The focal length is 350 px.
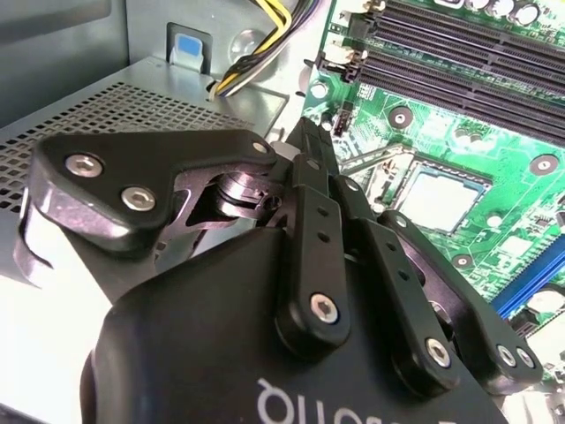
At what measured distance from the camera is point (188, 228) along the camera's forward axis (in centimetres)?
10.4

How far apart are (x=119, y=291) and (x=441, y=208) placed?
0.594ft

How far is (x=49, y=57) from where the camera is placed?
157 mm

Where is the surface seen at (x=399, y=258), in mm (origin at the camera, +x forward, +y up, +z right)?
(96, -13, 33)

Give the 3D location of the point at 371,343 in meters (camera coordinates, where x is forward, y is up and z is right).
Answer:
(0.076, -0.029, 0.020)

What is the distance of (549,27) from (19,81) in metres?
0.222

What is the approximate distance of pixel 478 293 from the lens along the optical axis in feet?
0.352

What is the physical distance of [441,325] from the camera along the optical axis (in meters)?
0.105

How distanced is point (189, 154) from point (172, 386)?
6.1 centimetres

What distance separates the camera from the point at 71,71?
0.567 ft

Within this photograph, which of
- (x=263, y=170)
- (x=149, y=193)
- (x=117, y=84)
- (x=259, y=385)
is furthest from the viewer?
(x=117, y=84)

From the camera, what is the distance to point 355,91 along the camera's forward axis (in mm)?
176

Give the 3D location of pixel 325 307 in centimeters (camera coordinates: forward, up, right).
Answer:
(6.9, -1.9, 0.9)

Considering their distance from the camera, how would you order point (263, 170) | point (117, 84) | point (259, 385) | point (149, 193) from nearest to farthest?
1. point (259, 385)
2. point (149, 193)
3. point (263, 170)
4. point (117, 84)

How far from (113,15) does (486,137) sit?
20.3 centimetres

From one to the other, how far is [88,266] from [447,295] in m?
0.098

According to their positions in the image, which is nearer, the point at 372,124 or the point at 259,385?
the point at 259,385

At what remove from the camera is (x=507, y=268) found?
218 millimetres

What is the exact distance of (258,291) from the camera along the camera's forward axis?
0.074m

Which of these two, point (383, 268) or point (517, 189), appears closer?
point (383, 268)

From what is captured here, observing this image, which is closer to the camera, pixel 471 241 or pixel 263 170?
pixel 263 170

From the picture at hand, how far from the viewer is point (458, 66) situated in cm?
15.6
